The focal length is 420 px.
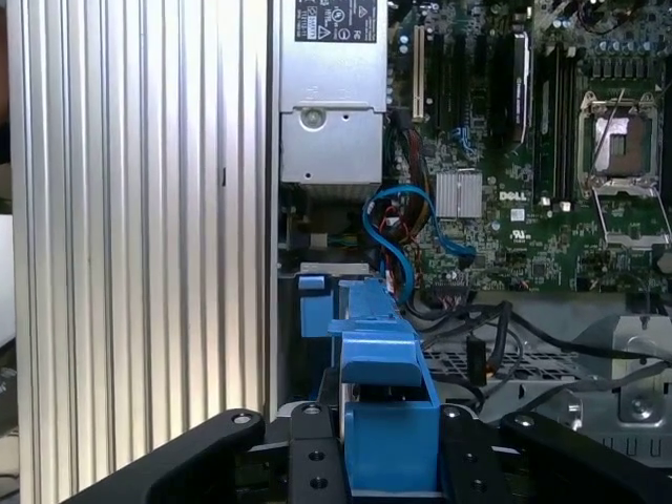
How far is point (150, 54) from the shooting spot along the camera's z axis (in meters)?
0.41

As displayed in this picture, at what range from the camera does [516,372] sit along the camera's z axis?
34.7cm

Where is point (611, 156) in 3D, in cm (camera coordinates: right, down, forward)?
(26.5, -9.7, 39.5)

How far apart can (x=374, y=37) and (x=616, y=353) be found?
29.3 centimetres

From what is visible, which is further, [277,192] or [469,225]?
[469,225]

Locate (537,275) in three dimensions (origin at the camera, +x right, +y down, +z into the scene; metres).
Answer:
(0.196, 0.018, 0.402)

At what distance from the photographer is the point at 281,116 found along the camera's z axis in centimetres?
25.2

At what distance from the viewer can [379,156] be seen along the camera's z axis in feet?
0.83

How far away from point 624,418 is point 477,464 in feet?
1.04

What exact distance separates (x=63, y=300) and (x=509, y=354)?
45.0 cm

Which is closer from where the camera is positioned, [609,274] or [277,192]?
[277,192]

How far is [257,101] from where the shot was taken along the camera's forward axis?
414mm

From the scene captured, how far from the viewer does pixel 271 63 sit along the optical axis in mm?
253

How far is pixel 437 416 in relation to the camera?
0.10 m

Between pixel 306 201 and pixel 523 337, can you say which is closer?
pixel 306 201

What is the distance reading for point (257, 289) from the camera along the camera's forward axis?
0.42m

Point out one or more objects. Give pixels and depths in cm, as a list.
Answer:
- blue carrier (379,361): 10.9 cm
- perforated cage (543,365): 36.6 cm

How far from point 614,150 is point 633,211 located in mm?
62
